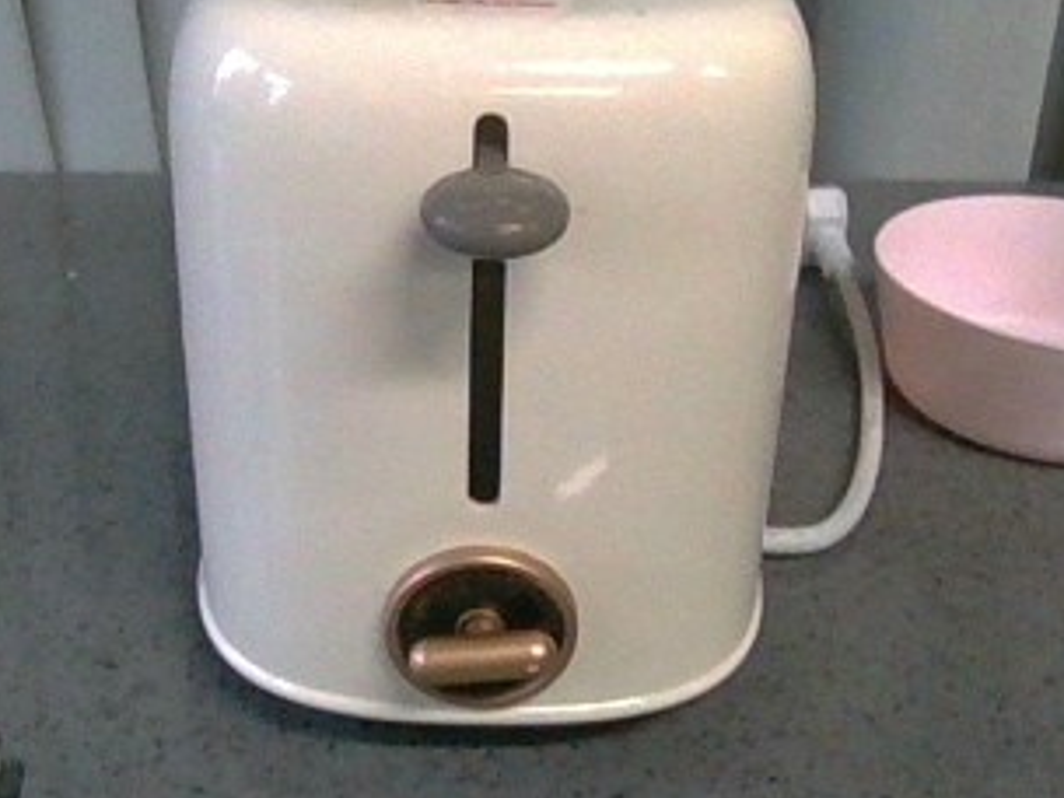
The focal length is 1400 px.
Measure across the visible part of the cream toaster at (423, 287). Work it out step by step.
Real size ≈ 12.1 cm
Edge pixels: (180, 287), (792, 287)
Size in pixels = 792 − 180 = 612 px
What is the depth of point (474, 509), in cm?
27.6
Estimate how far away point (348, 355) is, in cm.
26.4
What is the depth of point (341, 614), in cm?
29.2
